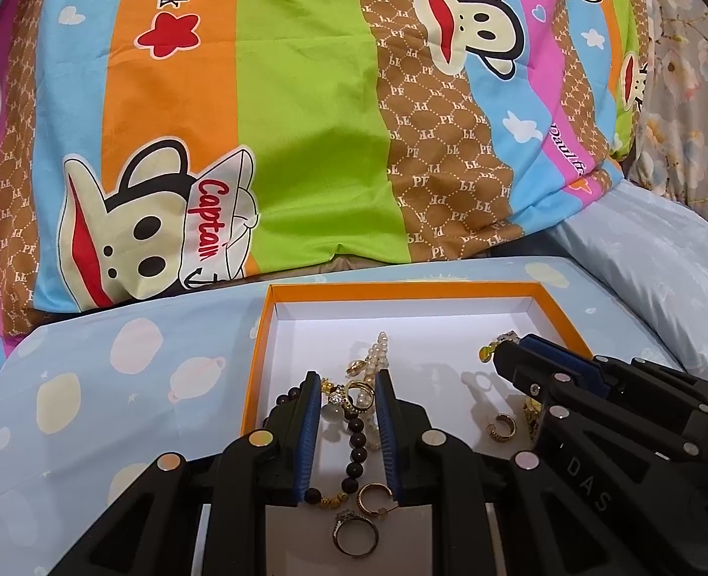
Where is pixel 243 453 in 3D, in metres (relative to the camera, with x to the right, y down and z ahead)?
(-0.027, 0.040, 0.064)

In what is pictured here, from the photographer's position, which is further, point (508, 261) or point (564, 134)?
point (564, 134)

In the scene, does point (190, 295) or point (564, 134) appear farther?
point (564, 134)

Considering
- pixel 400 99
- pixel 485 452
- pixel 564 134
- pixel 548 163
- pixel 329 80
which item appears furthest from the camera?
pixel 564 134

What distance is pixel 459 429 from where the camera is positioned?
0.152 meters

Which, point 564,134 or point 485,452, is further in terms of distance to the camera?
point 564,134

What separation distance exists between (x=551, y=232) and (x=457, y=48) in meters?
0.278

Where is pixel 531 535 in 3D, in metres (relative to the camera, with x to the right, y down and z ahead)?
(0.037, 0.050, 0.040)

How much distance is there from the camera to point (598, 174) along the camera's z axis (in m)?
0.412

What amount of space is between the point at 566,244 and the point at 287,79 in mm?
361

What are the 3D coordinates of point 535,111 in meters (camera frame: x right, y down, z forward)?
(0.266, -0.259, 0.340)

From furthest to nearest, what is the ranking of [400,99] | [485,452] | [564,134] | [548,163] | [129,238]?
[564,134] → [548,163] → [400,99] → [129,238] → [485,452]

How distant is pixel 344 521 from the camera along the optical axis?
0.110m

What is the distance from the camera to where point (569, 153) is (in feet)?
1.224

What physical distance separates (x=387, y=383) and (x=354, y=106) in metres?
0.266

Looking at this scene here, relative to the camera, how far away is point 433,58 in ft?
0.991

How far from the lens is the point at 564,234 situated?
1.029 ft

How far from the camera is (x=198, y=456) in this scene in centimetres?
12.9

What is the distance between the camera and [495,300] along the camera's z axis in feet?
0.726

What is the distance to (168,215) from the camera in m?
0.236

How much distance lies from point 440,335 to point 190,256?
0.224 m

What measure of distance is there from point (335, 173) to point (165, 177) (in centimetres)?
16.1

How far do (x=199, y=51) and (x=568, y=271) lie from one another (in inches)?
17.93
